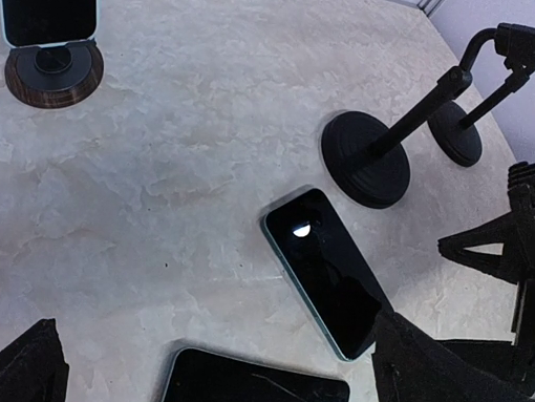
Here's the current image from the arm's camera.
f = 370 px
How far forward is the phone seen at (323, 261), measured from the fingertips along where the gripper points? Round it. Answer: approximately 16 cm
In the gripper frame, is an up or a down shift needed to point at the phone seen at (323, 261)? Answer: down
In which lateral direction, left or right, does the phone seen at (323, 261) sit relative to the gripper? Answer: right
